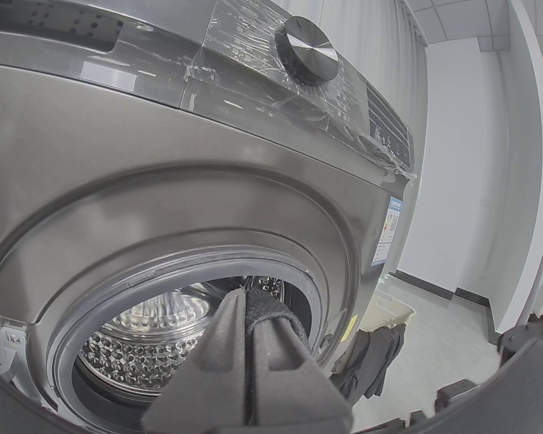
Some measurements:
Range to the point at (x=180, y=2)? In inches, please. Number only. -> 3
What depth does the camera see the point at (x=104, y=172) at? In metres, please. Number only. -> 0.09
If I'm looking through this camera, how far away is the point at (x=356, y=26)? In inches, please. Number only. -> 36
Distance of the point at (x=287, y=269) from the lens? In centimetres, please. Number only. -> 21
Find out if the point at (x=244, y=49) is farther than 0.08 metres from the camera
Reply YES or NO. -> YES
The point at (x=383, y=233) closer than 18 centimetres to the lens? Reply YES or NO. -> NO
